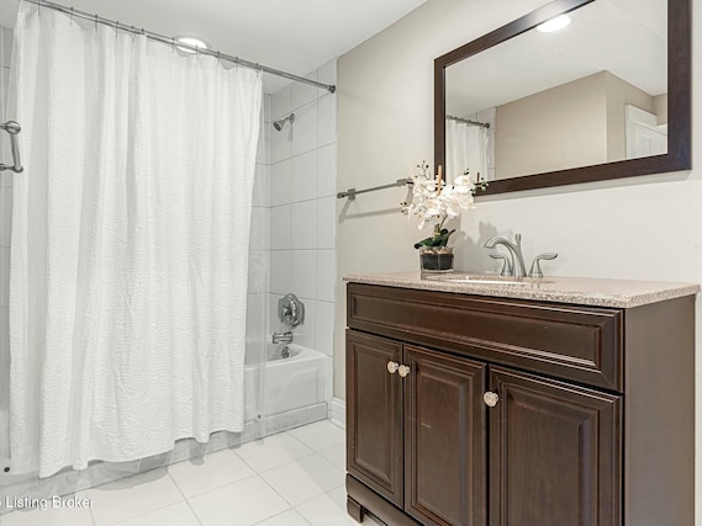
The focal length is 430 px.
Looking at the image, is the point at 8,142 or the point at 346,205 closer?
the point at 8,142

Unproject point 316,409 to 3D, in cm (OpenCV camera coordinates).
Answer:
(-22, 93, 272)

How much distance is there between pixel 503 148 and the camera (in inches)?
69.1

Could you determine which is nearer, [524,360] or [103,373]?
[524,360]

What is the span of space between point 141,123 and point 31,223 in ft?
2.03

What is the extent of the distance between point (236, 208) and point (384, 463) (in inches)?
55.1

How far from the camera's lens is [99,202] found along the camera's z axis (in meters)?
1.85

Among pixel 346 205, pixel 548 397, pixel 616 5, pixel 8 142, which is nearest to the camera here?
pixel 548 397

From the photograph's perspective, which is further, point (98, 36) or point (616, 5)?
point (98, 36)

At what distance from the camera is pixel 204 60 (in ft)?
6.99

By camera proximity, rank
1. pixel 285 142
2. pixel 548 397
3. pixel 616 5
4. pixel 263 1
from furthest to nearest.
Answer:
pixel 285 142, pixel 263 1, pixel 616 5, pixel 548 397

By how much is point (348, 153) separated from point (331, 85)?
49 cm

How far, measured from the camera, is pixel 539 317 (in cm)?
112

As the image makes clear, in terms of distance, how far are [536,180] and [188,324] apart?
167 cm

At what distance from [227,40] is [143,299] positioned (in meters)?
1.57

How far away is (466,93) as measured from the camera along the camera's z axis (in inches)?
74.3

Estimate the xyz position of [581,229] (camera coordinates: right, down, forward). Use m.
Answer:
(0.81, -0.12, 1.51)

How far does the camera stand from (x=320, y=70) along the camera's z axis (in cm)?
286

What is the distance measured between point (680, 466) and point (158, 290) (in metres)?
2.04

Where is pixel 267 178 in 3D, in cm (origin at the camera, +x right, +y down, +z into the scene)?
(-46, -47, 236)

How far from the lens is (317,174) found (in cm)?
286

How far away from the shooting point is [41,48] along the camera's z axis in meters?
1.74

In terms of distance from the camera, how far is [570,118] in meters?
1.55
